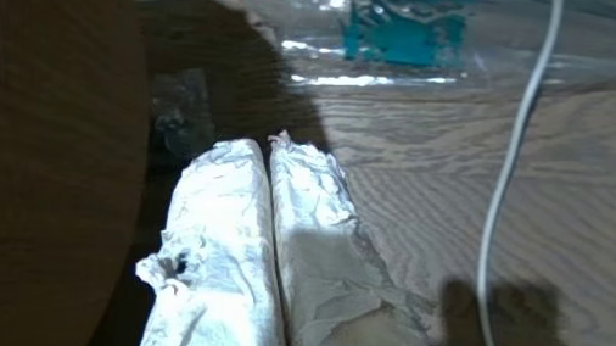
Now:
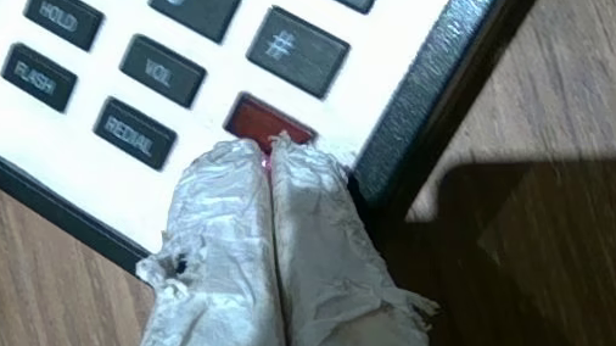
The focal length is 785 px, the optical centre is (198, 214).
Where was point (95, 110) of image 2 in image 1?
out of view
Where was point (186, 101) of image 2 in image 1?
out of view
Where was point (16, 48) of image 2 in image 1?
out of view
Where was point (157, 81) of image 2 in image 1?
out of view
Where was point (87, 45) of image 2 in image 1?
out of view
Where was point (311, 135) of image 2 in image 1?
out of view
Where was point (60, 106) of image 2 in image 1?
out of view
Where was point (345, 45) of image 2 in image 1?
out of view
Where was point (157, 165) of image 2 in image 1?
out of view
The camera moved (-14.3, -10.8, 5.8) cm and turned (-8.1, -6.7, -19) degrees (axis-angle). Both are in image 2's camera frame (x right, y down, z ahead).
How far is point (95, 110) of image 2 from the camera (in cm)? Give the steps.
In image 1: out of view, so can't triangulate
Depth by eye ≈ 14.7 cm
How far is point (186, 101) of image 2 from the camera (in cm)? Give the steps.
In image 1: out of view, so can't triangulate
Depth by eye ≈ 13.8 cm
